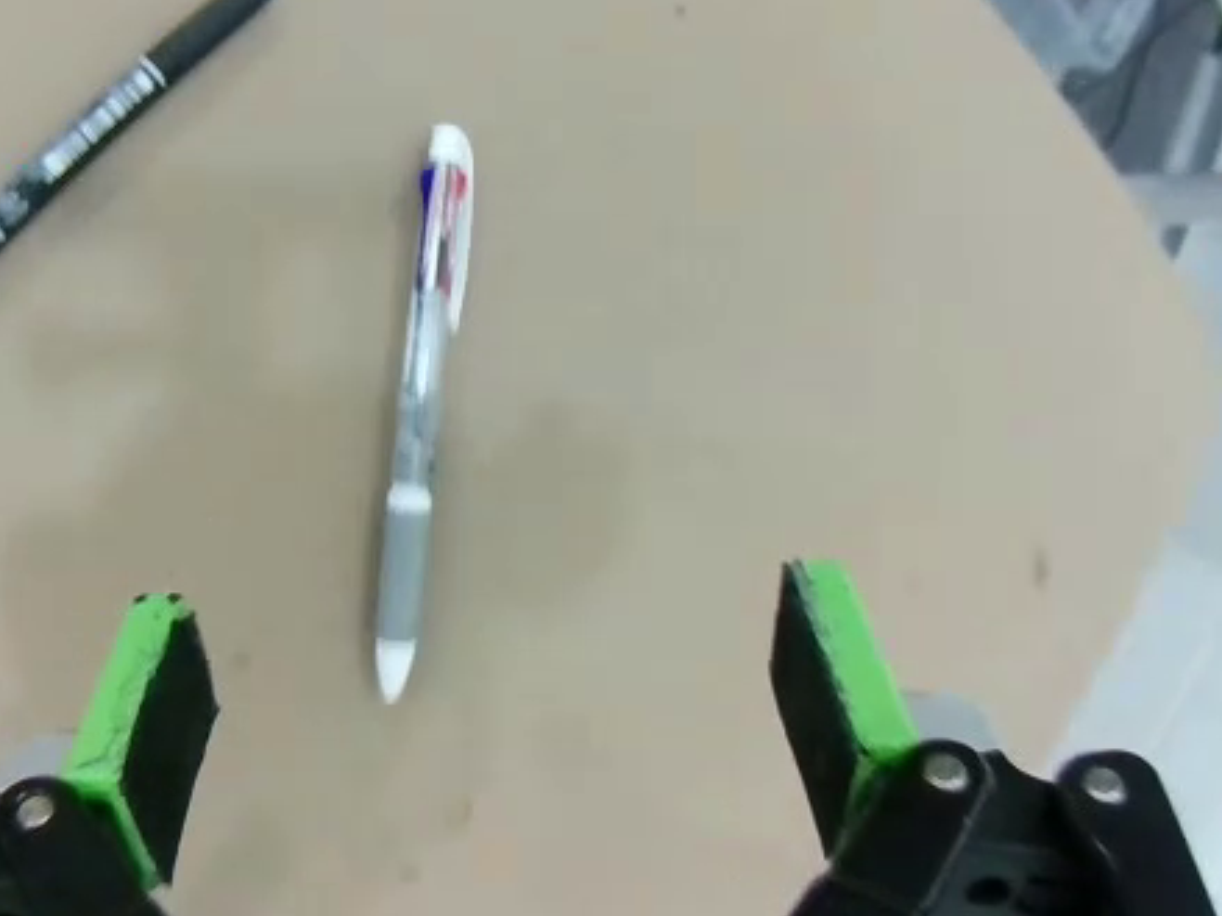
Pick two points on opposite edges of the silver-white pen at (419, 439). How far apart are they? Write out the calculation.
Real size ≈ 14.8 cm
Edges: (389, 703), (455, 127)
Size in the image = sqrt((455 - 389)^2 + (703 - 127)^2) = 580 px
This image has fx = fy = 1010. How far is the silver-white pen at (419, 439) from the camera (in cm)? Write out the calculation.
Depth = focal length * real size / size in the image = 1010 * 14.8 / 580 = 25.8 cm
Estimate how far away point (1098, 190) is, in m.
0.33
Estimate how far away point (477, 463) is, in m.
0.26
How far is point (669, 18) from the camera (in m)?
0.27
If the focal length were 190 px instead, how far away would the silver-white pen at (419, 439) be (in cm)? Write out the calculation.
Depth = focal length * real size / size in the image = 190 * 14.8 / 580 = 4.8 cm
